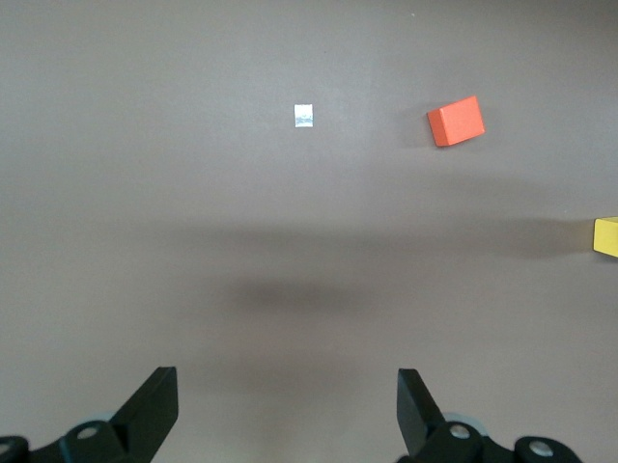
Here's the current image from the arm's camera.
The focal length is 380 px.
Split the photo with one vertical cut so the yellow block @ (x=603, y=233) and the small deep red matte cube @ (x=456, y=122) land in different parts: is the yellow block @ (x=603, y=233) in the right or left part?
Answer: Right
A curtain drawn sideways across the camera's view hides the small deep red matte cube @ (x=456, y=122) sooner than the yellow block @ (x=603, y=233). Was it drawn from the right or left?
Answer: Left
